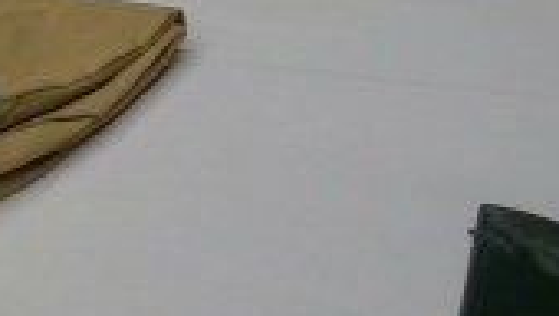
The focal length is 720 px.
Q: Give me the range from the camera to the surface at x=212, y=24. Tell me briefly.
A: Approximately 41.2 centimeters.
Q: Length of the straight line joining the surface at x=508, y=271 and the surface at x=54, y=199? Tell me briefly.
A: approx 21.4 centimeters
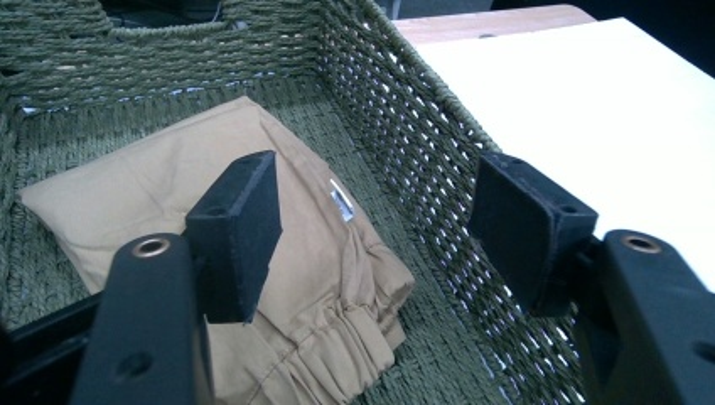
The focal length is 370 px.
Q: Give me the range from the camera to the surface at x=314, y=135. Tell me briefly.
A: Approximately 32.4 centimeters.
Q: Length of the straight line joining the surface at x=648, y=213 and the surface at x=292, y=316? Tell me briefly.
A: approx 33.7 centimeters
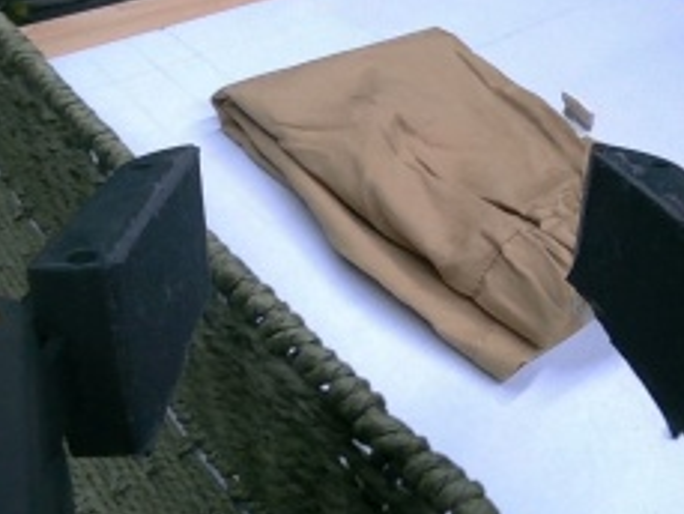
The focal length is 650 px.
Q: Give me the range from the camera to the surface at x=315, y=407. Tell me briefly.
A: Approximately 12.3 centimeters.
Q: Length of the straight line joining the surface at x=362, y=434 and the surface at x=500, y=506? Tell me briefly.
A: approx 12.7 centimeters
